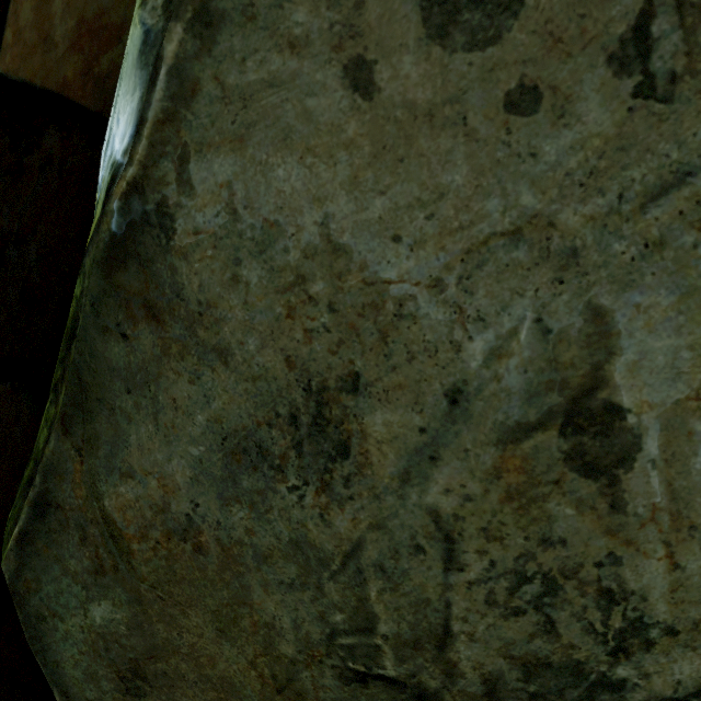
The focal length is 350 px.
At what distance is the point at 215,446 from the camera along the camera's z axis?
89 centimetres

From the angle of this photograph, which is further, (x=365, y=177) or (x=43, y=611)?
(x=43, y=611)

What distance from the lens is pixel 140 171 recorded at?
0.81 meters

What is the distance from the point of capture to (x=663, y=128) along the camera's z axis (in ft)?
2.03

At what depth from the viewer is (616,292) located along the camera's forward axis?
662mm

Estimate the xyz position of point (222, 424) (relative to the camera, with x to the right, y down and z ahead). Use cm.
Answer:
(-32, 18, 88)

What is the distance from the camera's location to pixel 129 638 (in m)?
1.04

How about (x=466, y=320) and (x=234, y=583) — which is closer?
(x=466, y=320)

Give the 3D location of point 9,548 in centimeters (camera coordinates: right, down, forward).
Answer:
(-107, 62, 110)

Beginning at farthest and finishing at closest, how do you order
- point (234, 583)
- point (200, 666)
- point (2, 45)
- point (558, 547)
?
point (2, 45) → point (200, 666) → point (234, 583) → point (558, 547)

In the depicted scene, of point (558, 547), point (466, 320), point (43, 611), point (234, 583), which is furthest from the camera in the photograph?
point (43, 611)

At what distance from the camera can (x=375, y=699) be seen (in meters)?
0.91

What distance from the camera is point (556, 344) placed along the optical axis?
0.70 meters

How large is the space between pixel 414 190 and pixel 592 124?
0.33 meters

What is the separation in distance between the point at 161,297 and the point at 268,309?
0.29m

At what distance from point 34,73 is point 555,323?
2027mm

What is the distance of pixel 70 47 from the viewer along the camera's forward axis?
1333mm

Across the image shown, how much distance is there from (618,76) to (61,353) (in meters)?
1.52

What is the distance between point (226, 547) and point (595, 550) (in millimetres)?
883

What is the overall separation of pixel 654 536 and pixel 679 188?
697 mm

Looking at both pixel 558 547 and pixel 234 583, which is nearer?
pixel 558 547

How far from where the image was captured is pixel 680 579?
76cm

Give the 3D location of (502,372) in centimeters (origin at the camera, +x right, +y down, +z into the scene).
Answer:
(31, 5, 72)
